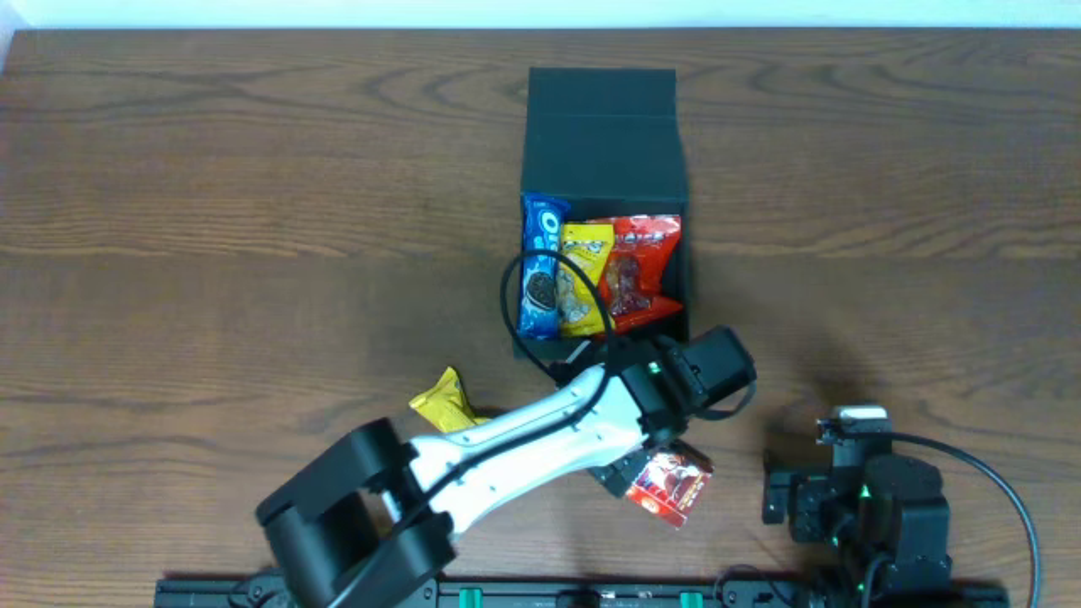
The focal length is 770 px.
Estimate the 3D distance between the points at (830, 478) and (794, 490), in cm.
3.3
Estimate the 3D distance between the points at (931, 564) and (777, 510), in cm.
16.9
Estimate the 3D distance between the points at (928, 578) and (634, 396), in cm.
26.9
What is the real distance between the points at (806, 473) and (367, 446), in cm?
44.4
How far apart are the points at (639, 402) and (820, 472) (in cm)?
26.2
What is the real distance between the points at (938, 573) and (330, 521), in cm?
44.8
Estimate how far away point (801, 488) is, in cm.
69.9
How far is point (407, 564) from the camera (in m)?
0.416
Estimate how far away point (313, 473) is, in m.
0.451
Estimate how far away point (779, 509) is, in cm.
73.2
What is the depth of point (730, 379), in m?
0.639
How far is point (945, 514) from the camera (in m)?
0.561
